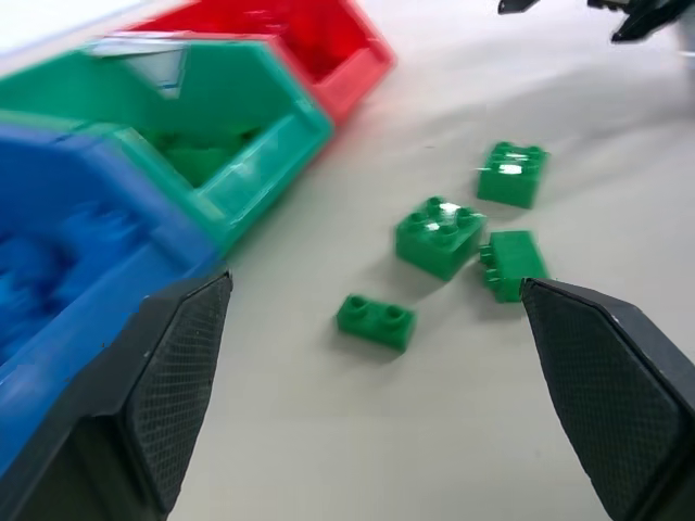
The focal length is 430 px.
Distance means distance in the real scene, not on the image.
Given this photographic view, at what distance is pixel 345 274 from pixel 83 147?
123 mm

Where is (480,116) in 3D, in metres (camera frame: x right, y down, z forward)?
(0.095, -0.103, 0.303)

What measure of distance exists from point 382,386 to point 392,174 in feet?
0.474

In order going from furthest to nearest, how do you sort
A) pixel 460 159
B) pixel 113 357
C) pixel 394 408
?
pixel 460 159
pixel 394 408
pixel 113 357

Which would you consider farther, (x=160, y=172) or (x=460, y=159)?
(x=460, y=159)

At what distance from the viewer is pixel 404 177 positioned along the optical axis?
10.31 inches

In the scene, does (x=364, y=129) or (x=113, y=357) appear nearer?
(x=113, y=357)

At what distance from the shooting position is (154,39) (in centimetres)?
27.2

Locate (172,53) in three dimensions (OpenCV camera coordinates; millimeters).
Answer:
(-111, -132, 270)

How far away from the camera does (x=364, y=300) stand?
179 millimetres

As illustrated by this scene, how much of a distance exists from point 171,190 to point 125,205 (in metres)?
0.019

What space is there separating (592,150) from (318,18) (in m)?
0.228

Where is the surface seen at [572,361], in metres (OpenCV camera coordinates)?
(0.042, 0.019, 0.080)

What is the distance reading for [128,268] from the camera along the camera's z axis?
0.163 metres

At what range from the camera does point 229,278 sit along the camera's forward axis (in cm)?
10.3

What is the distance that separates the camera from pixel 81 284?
0.571ft

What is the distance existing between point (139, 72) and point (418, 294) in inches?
9.11

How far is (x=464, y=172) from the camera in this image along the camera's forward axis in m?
0.258

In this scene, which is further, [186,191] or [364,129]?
[364,129]

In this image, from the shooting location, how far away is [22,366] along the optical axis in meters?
0.134

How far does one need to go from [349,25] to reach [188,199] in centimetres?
22.5

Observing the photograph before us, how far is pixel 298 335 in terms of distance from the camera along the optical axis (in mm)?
187

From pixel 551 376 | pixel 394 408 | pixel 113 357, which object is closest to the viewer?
pixel 113 357
